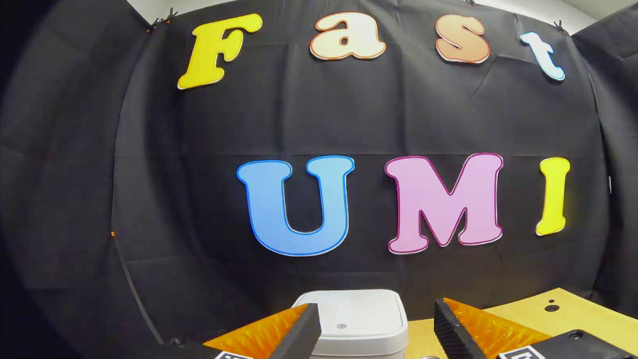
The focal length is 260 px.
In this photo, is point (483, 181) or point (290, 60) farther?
point (290, 60)

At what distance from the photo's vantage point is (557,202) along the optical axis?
1.853 ft

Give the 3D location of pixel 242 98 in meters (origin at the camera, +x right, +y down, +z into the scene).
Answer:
(-0.250, -0.280, 0.743)

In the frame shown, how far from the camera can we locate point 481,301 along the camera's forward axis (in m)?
0.651

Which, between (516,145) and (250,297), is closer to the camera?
(516,145)

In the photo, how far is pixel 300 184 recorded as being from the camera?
71.5 cm

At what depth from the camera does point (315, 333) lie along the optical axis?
136 mm

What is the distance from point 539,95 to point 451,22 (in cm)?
42.9

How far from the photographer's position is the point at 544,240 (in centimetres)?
57.9

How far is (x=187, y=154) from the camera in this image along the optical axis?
0.769m

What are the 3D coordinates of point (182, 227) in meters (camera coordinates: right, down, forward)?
(-0.469, 0.177, 0.764)

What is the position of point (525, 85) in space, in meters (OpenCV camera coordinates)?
(0.665, -0.366, 0.592)

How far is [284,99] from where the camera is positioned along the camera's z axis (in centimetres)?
72.7

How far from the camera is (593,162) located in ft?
1.726

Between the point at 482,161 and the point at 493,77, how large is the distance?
326mm

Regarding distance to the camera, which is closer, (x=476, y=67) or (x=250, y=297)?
(x=476, y=67)

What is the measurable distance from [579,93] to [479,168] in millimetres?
629

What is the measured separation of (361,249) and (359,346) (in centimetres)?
39.7

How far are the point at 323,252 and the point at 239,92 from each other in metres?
0.605

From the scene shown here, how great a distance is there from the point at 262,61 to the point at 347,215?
1.997ft

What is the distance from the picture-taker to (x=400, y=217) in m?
0.672
